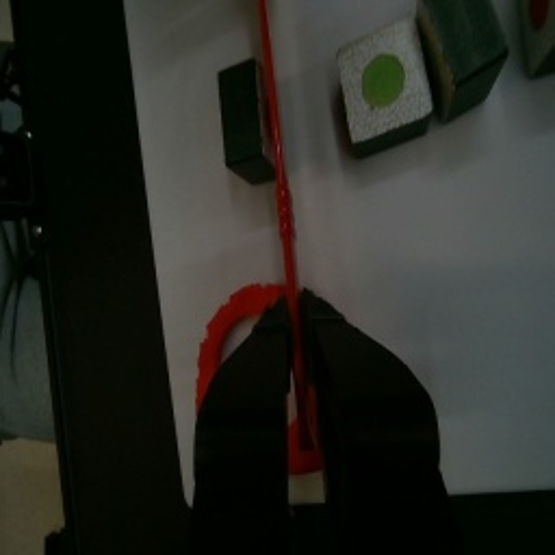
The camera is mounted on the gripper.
measured depth of pixel [512, 352]:
0.165 meters.
distance from camera to pixel [382, 389]:
0.079 meters.
pixel [508, 222] camera distance:
0.167 meters.
pixel [243, 391] z-depth:
0.080 meters.
pixel [113, 471] distance to camera:
0.236 meters.
